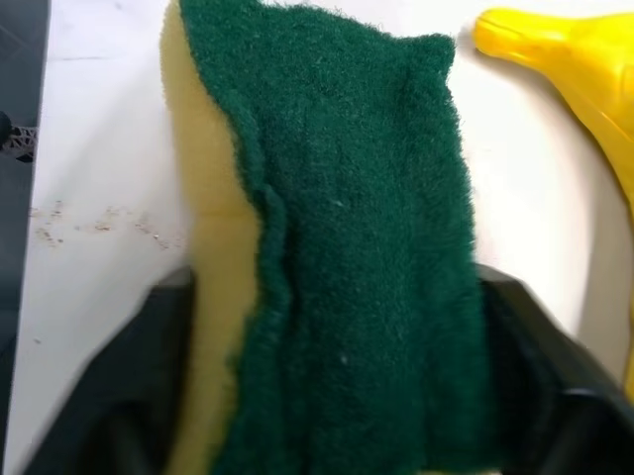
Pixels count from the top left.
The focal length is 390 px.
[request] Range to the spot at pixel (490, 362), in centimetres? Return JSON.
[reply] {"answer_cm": 7.2}
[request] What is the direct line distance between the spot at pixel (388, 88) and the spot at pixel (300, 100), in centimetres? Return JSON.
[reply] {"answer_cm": 2.1}
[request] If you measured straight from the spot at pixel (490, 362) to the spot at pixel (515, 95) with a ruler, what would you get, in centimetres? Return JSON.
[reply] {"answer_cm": 9.9}
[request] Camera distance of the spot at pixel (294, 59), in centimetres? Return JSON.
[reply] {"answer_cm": 8.4}
